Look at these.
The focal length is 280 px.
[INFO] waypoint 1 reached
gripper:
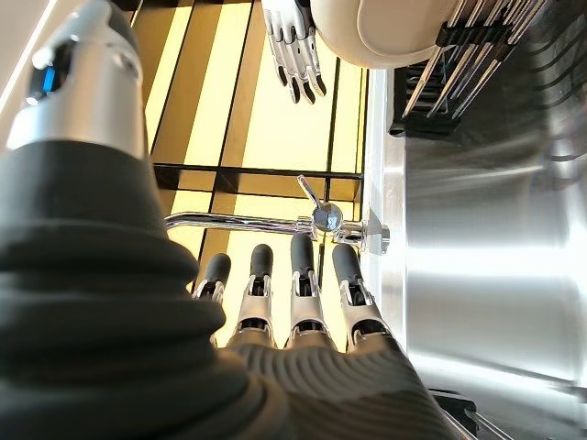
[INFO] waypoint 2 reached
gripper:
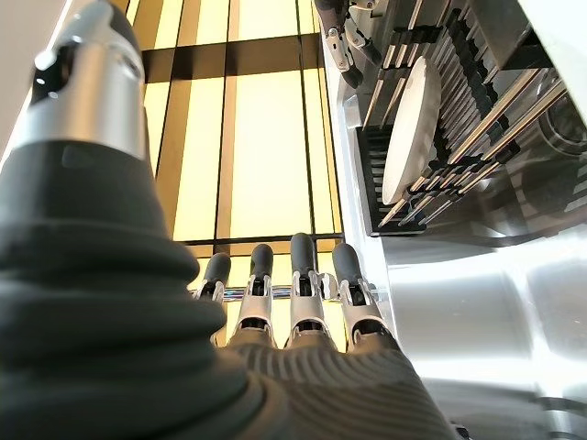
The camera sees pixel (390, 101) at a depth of 0.469 m.
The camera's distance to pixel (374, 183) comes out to 0.450 m.
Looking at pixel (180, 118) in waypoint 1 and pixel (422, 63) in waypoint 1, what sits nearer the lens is pixel (422, 63) in waypoint 1.
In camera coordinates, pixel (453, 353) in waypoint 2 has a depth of 0.345 m.
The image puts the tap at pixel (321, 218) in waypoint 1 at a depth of 0.386 m.
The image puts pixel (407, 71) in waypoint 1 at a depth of 0.366 m.
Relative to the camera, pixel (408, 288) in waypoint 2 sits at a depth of 0.380 m.
